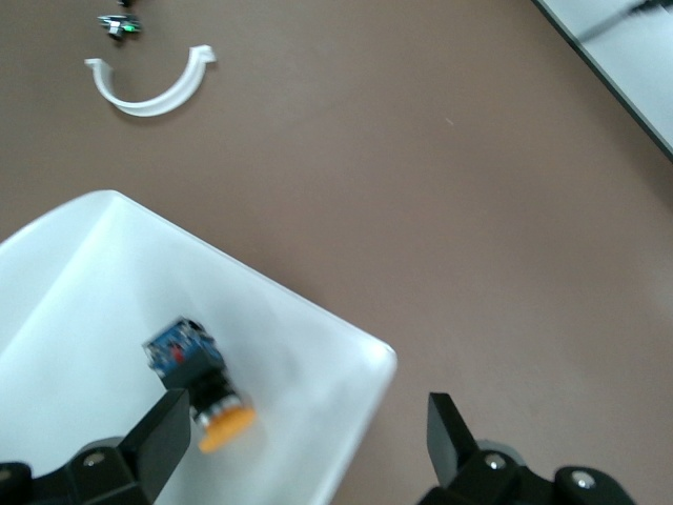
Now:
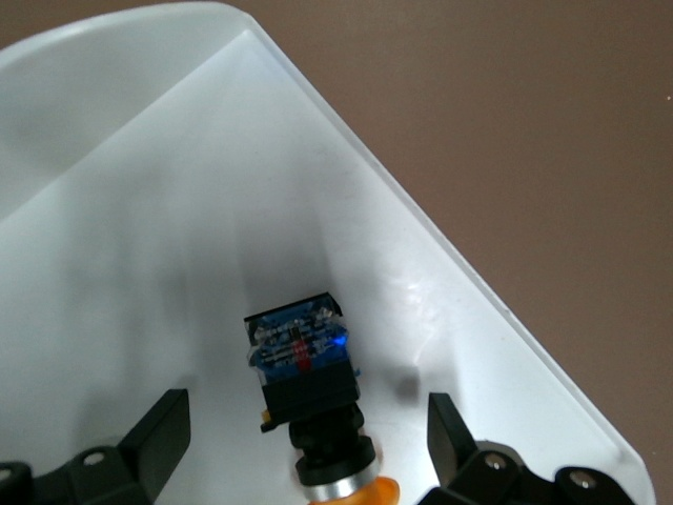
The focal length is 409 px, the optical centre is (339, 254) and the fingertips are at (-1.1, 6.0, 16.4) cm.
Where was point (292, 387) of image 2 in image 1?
[176, 373]
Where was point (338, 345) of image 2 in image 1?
[195, 343]
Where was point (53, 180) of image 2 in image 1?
[25, 321]
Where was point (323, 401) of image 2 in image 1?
[194, 374]
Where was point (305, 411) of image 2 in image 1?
[186, 383]
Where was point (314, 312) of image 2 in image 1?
[179, 331]
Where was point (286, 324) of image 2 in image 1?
[165, 342]
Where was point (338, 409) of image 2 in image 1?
[204, 376]
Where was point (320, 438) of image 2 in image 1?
[196, 393]
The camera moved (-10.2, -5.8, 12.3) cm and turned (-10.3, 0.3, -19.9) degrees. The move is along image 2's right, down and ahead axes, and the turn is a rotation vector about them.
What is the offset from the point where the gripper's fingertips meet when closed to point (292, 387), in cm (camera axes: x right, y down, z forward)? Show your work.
Match in image 1: (176, 373)
Lens distortion: small
Without the rotation = (176, 373) rotated by (10.3, -0.3, 19.9) degrees = (160, 237)
Parallax in y = 237 − 387 = -150 px
Pixels from centre = 237 − 254 = -17 px
Depth = (focal length × move down − pixels from centre × move ahead) / parallax = (409 × (-5.8) − (-17) × 12.3) / (-150) = (-2372.2 − (-209.1)) / (-150) = -2163.1 / (-150) = 14.4 cm
Right of the camera = (x − centre x) × depth / focal length = (292 − 339) × 14.4 / 409 = -1.7 cm
Down from the camera = (y − centre y) × depth / focal length = (387 − 254) × 14.4 / 409 = 4.7 cm
From the fingertips = (right, down, depth) − fingertips = (-1.7, 4.7, 14.4) − (-1.1, 6.0, 16.4) = (-0.6, -1.3, -2.0) cm
Would closing now pinch that exact spot? maybe
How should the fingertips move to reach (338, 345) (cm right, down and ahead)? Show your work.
Match in image 1: (195, 343)
Lens distortion: small
Without the rotation = (195, 343) rotated by (10.3, -0.3, 19.9) degrees = (185, 216)
Parallax in x = 185 − 338 = -153 px
Pixels from centre = 185 − 339 = -154 px
Depth = (focal length × move right − pixels from centre × move ahead) / parallax = (409 × (-10.2) − (-154) × 12.3) / (-153) = (-4171.8 − (-1894.2)) / (-153) = -2277.6 / (-153) = 14.9 cm
Right of the camera = (x − centre x) × depth / focal length = (338 − 339) × 14.9 / 409 = 0.0 cm
Down from the camera = (y − centre y) × depth / focal length = (345 − 254) × 14.9 / 409 = 3.3 cm
From the fingertips = (right, down, depth) − fingertips = (0.0, 3.3, 14.9) − (-1.1, 6.0, 16.4) = (1.1, -2.7, -1.5) cm
Would closing now pinch that exact spot? no
